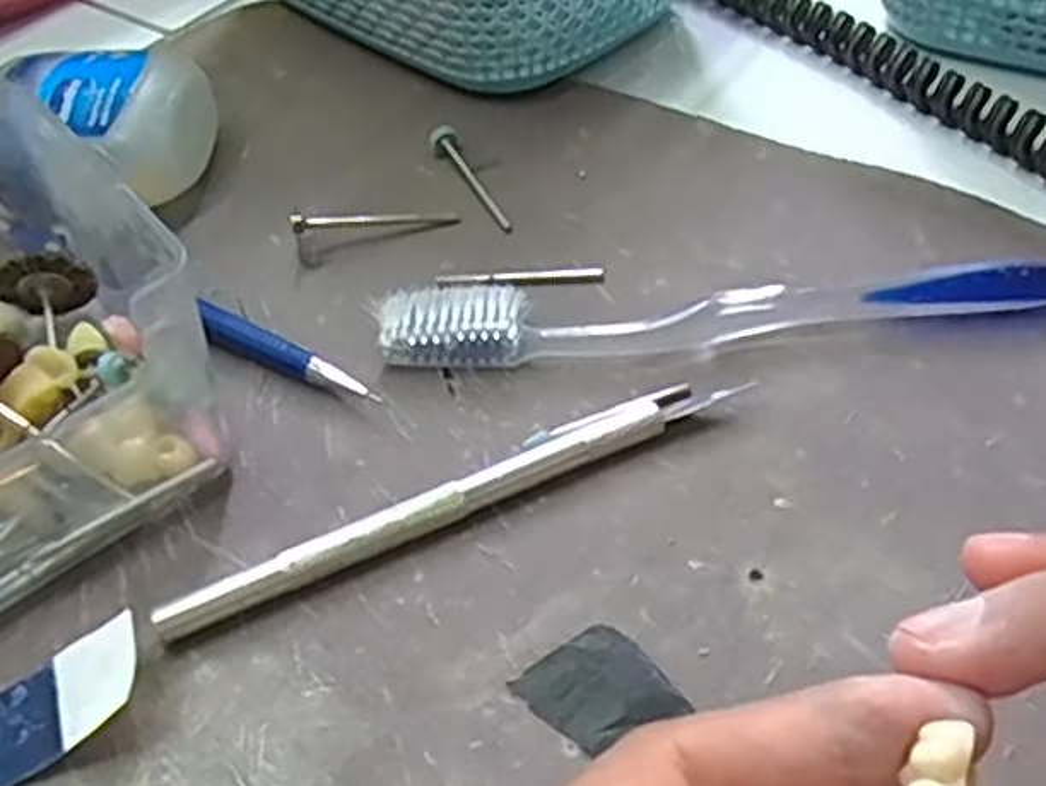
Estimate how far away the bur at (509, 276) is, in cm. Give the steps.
Opposite edges: (434, 280), (605, 275)
Real size parallel to the image plane ≈ 4.5 cm
Apparent size = √((605 - 434)² + (280 - 275)²) = 171 px
Focal length ≈ 1020 px
Depth = focal length × real size / apparent size = 1020 × 4.5 / 171 = 26.8 cm
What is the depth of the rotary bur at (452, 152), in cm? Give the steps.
Opposite edges: (439, 125), (504, 232)
Real size parallel to the image plane ≈ 3.7 cm
Apparent size = √((504 - 439)² + (232 - 125)²) = 125 px
Depth = focal length × real size / apparent size = 1020 × 3.7 / 125 = 30.2 cm
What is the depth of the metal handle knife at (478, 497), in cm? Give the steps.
Opposite edges: (159, 637), (751, 384)
Real size parallel to the image plane ≈ 14.0 cm
Apparent size = √((751 - 159)² + (637 - 384)²) = 644 px
Depth = focal length × real size / apparent size = 1020 × 14.0 / 644 = 22.2 cm
